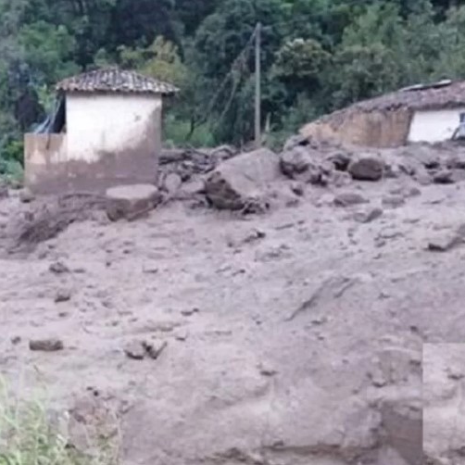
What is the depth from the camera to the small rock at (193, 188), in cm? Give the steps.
Opposite edges: (179, 191), (204, 183)
True span parallel to the image plane ≈ 24.9 cm
Span in pixels = √((204 − 179)² + (191 − 183)²) = 26 px
Focal length ≈ 1150 px
Distance from the camera = focal length × true span ÷ span in pixels = 1150 × 24.9 ÷ 26 = 1101.3 cm
